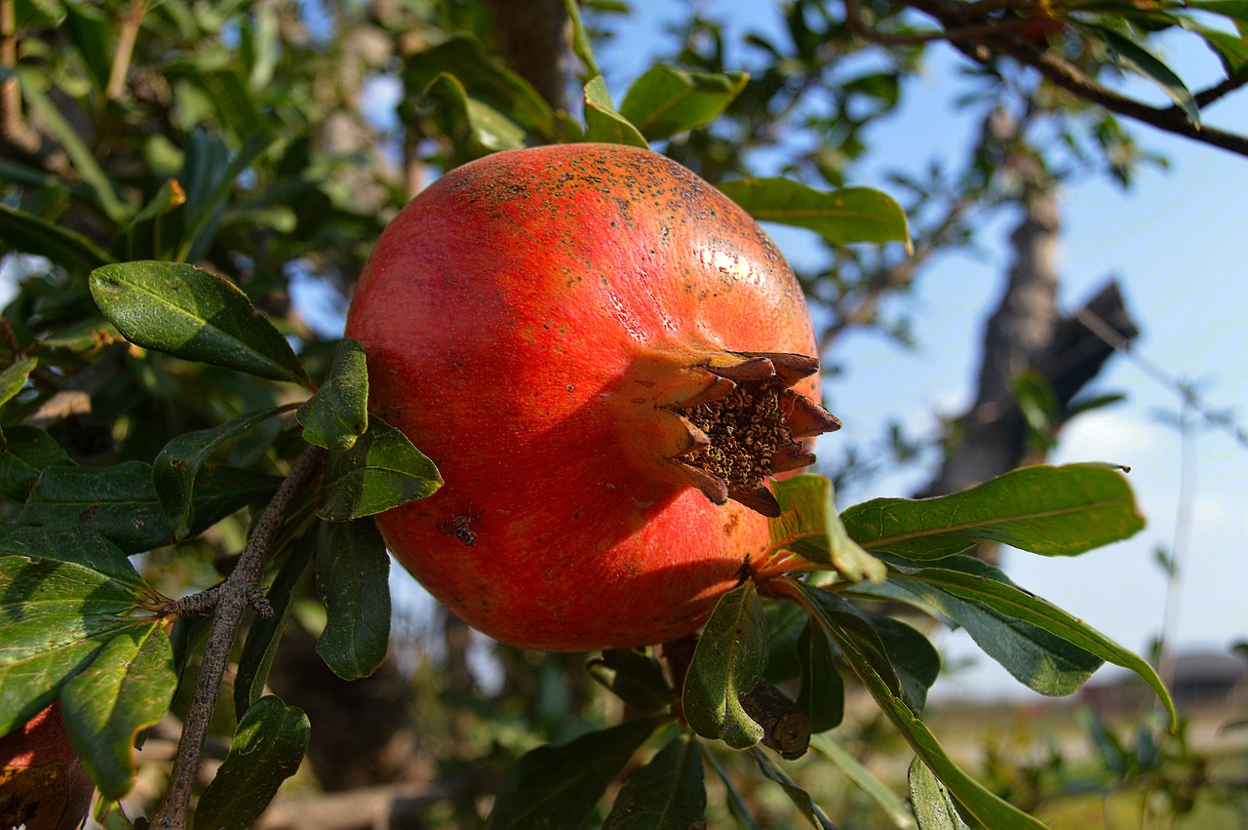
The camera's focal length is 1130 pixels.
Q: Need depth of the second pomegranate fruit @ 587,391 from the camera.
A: About 0.192 meters from the camera.
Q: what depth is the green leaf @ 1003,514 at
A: About 0.187 meters.
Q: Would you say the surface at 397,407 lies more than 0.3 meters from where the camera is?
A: no
